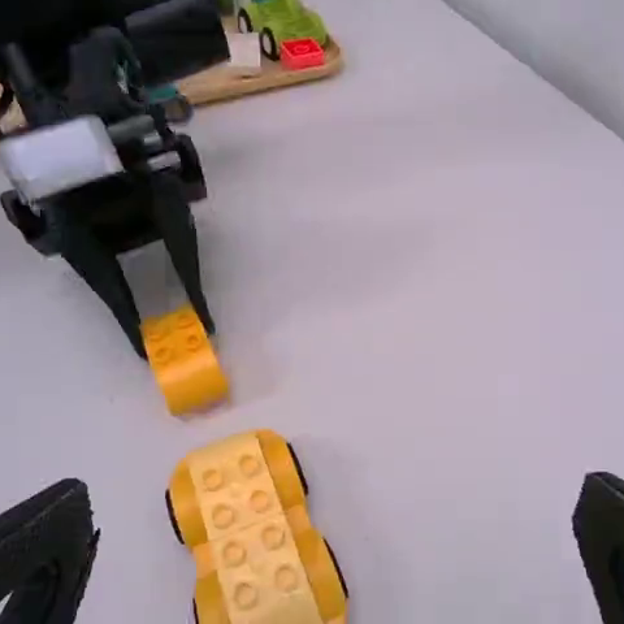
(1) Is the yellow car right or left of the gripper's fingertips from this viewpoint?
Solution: left
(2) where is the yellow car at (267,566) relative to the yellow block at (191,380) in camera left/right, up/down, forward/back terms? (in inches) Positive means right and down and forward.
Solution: [+1.9, +2.5, -2.6]
